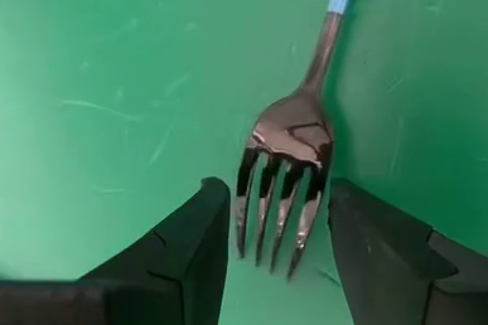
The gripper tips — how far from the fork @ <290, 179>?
0.2 in.
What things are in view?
A metal fork with a light blue handle, a green surface and two black gripper fingers.
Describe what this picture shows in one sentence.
A shiny metal fork lies on a scuffed green surface, with its tines between the black fingers of a gripper.
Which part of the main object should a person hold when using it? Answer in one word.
Handle
